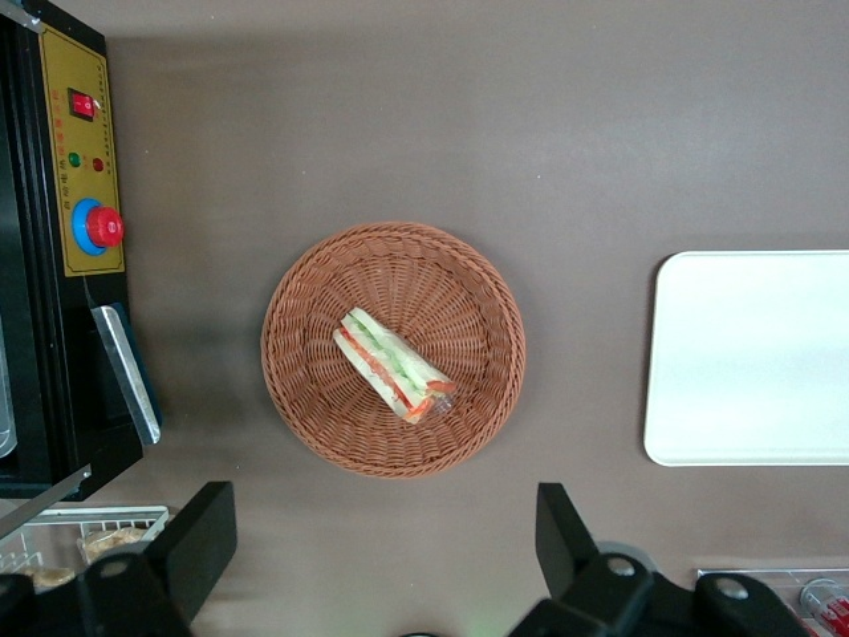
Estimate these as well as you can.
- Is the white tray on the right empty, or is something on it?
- The part of the white tray in view is empty.
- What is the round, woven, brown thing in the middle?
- It is a wicker basket.
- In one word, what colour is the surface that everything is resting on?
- Grey
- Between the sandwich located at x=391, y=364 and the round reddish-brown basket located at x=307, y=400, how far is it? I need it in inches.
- roughly 5.6 inches
